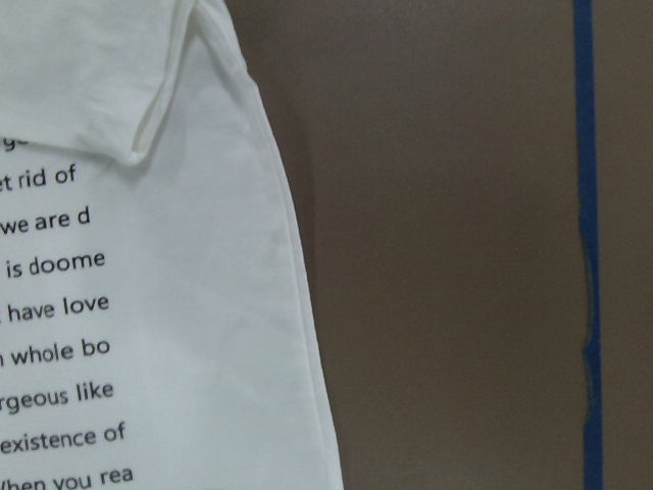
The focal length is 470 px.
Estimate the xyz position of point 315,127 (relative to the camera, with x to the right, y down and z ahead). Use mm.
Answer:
(-6, -60, 243)

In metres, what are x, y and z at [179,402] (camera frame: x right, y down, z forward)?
(-0.076, 0.081, 0.240)

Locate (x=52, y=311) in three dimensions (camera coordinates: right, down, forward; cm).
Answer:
(-14.0, 3.5, 23.9)

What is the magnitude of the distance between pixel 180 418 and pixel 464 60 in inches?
9.20

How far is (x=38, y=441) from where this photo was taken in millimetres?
239

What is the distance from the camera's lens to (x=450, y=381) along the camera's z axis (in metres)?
0.242

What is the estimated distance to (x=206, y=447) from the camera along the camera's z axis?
24.0 cm

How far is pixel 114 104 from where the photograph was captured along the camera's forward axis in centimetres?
23.8

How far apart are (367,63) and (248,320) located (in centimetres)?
14.5

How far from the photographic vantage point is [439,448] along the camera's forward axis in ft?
0.794

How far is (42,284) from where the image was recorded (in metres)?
0.239

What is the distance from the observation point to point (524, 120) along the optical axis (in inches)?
9.56

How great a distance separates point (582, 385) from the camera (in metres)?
0.243

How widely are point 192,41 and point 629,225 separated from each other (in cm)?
24.2

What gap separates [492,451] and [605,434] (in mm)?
59

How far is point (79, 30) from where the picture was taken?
237 mm

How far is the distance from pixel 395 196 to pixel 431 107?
0.049 meters
